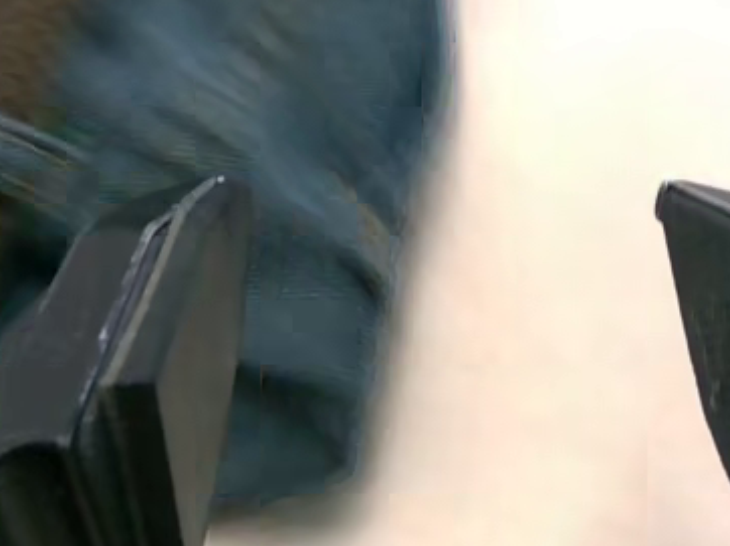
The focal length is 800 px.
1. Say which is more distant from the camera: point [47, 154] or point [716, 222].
Point [47, 154].
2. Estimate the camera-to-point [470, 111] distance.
175 millimetres.
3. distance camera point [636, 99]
179 millimetres.
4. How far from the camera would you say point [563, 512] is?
130 millimetres.
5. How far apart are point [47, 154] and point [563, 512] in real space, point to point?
100 millimetres.
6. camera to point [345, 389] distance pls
139 millimetres.
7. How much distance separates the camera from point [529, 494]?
133 millimetres.
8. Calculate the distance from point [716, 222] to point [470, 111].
100 millimetres.
